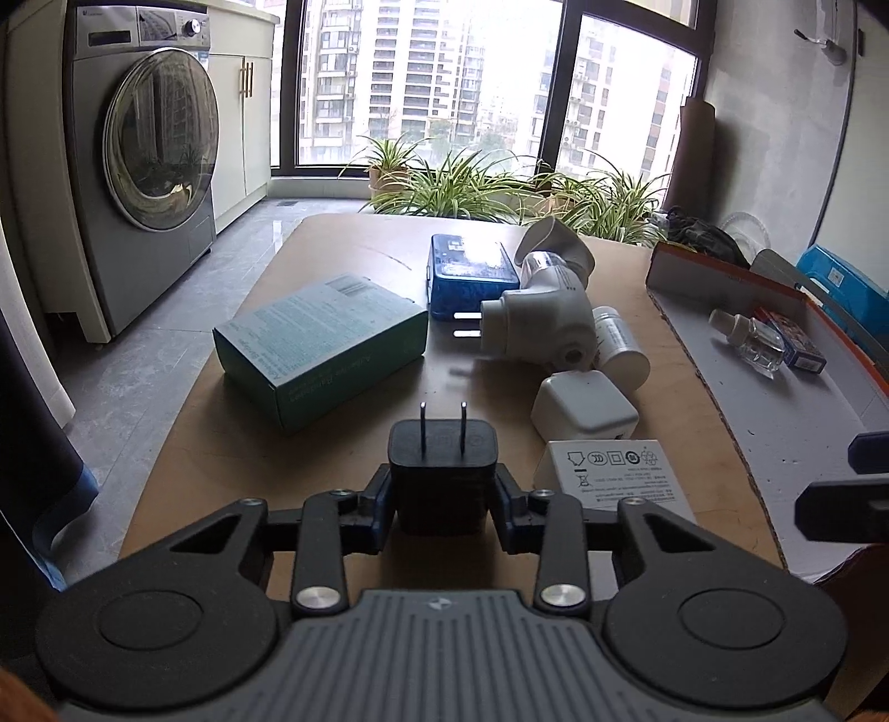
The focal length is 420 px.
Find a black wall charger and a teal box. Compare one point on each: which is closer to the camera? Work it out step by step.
Black wall charger: pixel (443, 472), depth ≈ 12.4 cm
Teal box: pixel (328, 344), depth ≈ 19.3 cm
Comparison: 12.4 < 19.3
Closer to the camera: black wall charger
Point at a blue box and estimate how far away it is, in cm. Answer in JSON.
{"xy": [469, 272], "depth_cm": 26.8}
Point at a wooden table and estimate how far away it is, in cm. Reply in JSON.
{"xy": [355, 244], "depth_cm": 37.2}
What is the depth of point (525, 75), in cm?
146.2
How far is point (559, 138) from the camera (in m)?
1.626
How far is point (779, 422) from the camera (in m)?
0.229
